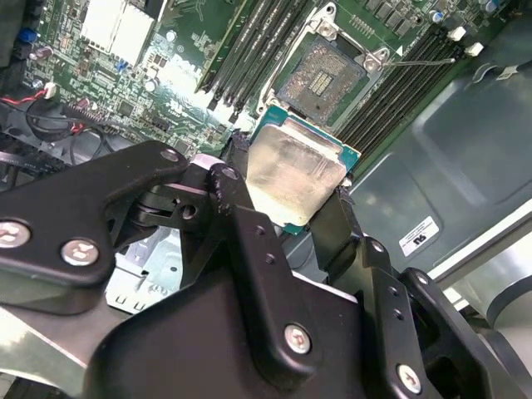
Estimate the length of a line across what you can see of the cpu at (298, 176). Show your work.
True span ≈ 4.2 cm
Opposite edges: (249, 147), (330, 195)
Span in the image = √((330 − 249)² + (195 − 147)²) = 94 px
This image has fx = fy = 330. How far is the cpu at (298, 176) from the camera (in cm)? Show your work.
Distance from the camera = focal length × true span ÷ span in the image = 330 × 4.2 ÷ 94 = 14.7 cm
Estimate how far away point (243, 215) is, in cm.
8.9
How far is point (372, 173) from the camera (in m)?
0.316
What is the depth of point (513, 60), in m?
0.230
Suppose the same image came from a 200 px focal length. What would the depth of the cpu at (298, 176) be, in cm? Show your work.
Distance from the camera = focal length × true span ÷ span in the image = 200 × 4.2 ÷ 94 = 8.9 cm
